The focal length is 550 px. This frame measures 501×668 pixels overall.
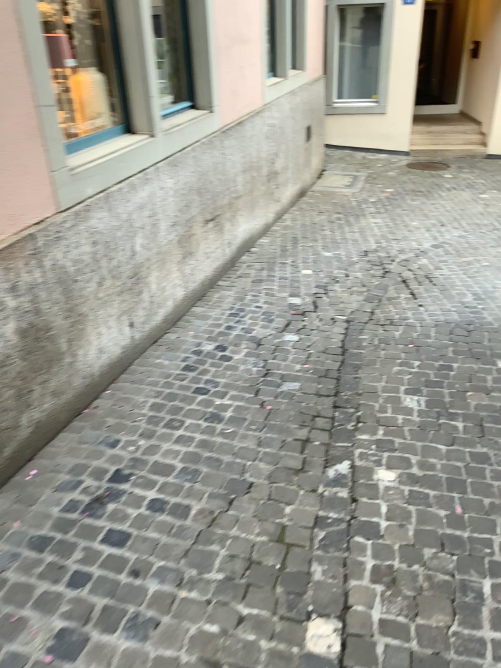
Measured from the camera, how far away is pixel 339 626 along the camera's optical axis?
5.54 feet

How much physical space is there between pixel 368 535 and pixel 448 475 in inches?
20.0

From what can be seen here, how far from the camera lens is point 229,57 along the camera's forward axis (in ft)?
13.9

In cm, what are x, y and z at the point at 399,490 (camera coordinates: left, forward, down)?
(-61, 224, 67)

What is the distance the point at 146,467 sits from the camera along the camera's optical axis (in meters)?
2.37

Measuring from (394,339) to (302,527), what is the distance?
1.81 m

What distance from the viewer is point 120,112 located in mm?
3268

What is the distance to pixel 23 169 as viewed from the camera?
2.24 metres

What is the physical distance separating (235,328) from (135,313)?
74cm

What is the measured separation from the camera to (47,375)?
97.1 inches

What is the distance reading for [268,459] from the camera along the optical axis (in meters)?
2.44

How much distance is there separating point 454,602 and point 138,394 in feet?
5.86

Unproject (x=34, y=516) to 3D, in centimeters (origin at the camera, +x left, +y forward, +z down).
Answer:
(81, 208, 71)

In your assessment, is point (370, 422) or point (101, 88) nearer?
point (370, 422)

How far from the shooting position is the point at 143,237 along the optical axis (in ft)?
10.7

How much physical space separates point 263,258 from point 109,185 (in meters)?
2.26

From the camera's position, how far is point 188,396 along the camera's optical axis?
2.91 m

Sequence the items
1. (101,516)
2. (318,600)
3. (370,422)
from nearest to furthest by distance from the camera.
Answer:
(318,600) → (101,516) → (370,422)

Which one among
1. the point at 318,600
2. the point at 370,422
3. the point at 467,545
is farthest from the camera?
the point at 370,422

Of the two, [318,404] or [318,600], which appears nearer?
[318,600]

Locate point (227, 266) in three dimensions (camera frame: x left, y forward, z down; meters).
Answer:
(0.19, 4.70, -0.52)

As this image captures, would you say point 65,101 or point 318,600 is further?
point 65,101

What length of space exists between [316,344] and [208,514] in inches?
64.2
